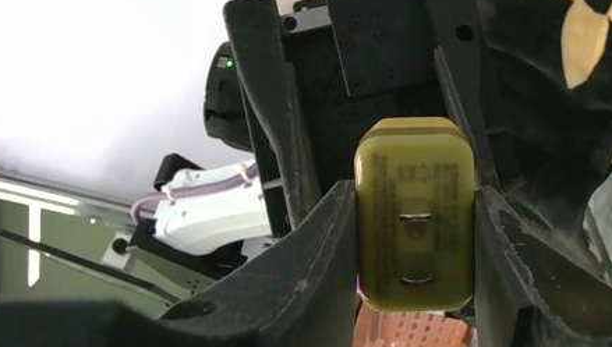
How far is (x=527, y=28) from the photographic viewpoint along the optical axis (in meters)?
0.449

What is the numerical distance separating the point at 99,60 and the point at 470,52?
0.761m

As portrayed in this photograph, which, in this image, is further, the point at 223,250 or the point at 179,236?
the point at 223,250

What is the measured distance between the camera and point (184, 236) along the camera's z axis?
0.539 metres

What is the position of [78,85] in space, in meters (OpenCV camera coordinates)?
(-0.313, -0.126, 0.911)

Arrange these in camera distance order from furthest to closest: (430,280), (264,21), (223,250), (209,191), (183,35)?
(183,35), (223,250), (209,191), (264,21), (430,280)

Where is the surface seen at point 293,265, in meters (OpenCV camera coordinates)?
(-0.001, 0.014, 0.093)

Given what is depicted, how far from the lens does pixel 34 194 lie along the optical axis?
994mm

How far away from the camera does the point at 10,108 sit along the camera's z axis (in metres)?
0.952

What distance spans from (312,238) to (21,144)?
38.23 inches

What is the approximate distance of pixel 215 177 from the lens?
0.512 m

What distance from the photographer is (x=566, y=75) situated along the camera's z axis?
1.443 feet

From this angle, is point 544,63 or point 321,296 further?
point 544,63

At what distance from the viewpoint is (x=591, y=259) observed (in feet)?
1.498

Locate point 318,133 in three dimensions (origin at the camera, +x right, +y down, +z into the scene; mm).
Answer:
(6, -17, 249)

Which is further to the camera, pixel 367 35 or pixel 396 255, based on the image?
pixel 367 35

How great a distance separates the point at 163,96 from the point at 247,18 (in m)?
0.675

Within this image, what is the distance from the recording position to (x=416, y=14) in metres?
0.243

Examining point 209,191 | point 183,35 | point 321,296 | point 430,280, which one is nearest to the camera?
point 321,296

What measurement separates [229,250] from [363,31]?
36.4 cm

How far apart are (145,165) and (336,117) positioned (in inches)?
29.66

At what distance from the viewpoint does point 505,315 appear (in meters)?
0.072
